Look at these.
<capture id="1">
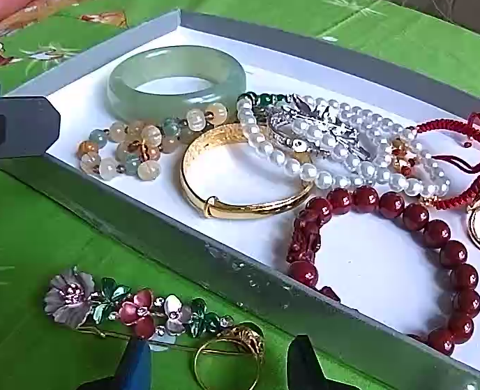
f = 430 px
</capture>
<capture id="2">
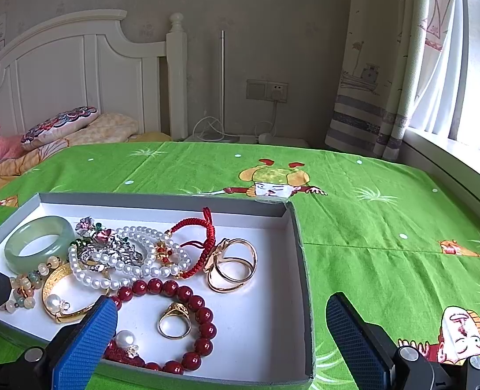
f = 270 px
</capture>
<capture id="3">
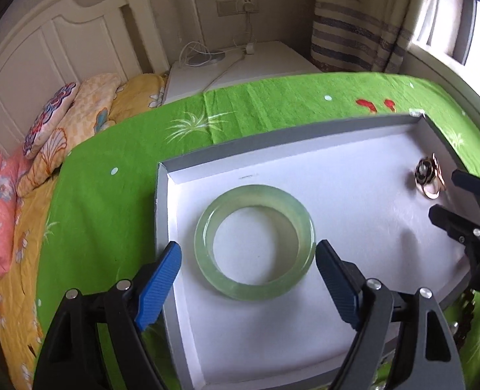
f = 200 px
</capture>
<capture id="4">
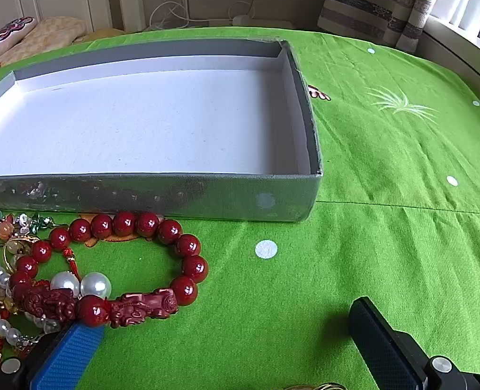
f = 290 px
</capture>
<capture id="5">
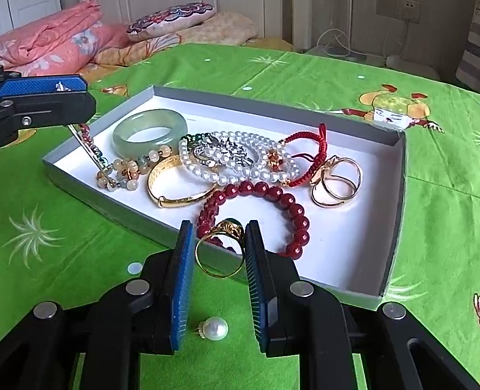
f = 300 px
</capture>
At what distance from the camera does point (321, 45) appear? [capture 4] about 311 mm
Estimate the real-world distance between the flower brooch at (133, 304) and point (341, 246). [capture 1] about 83 mm
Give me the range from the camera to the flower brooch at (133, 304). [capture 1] about 136 mm
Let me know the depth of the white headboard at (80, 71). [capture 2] about 1076 mm
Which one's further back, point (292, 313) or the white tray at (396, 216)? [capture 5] the white tray at (396, 216)
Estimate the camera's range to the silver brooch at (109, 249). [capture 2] about 200 mm
